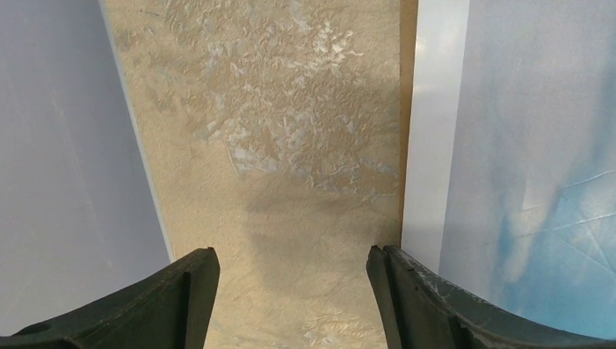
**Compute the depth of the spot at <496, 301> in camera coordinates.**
roughly 13.5 centimetres

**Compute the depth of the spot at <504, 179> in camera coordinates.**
roughly 12.0 centimetres

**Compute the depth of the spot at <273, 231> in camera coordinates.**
roughly 16.7 centimetres

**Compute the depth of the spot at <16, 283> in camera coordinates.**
roughly 17.8 centimetres

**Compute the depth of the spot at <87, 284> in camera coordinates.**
roughly 21.0 centimetres

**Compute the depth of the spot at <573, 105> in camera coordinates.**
roughly 10.7 centimetres

